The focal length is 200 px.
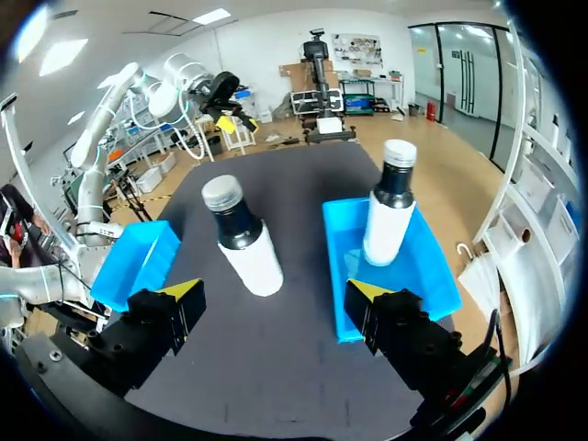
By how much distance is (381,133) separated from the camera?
2.468 metres

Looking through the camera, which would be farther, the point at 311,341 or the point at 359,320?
the point at 311,341

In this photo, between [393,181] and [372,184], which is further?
[372,184]

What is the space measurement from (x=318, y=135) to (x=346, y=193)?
2104mm

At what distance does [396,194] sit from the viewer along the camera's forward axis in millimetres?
207

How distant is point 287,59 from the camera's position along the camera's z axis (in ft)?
9.780

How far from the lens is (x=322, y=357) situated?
0.690ft

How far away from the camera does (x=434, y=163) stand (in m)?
1.750

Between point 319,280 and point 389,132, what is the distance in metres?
3.009

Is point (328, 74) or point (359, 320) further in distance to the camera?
point (328, 74)

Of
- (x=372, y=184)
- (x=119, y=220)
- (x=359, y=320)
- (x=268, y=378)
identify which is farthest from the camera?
(x=119, y=220)

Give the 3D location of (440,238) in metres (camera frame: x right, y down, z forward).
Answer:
(1.194, 0.178, 1.109)

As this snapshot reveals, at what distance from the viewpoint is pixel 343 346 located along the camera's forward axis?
8.45 inches

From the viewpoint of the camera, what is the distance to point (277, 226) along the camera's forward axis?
0.417 metres

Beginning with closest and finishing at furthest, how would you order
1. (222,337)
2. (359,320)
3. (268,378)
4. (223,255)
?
1. (359,320)
2. (268,378)
3. (222,337)
4. (223,255)

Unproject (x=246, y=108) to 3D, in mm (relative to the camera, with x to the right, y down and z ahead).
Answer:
(-700, -2049, 3310)

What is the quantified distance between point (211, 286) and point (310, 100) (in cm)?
343.3

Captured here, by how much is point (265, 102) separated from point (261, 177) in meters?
3.809

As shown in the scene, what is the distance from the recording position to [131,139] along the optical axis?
2.362m

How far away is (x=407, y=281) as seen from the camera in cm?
25.8

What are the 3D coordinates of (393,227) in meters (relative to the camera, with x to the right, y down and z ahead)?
(0.147, 0.017, 0.229)

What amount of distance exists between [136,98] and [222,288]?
5.190m

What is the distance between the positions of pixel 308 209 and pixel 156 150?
4.874 meters
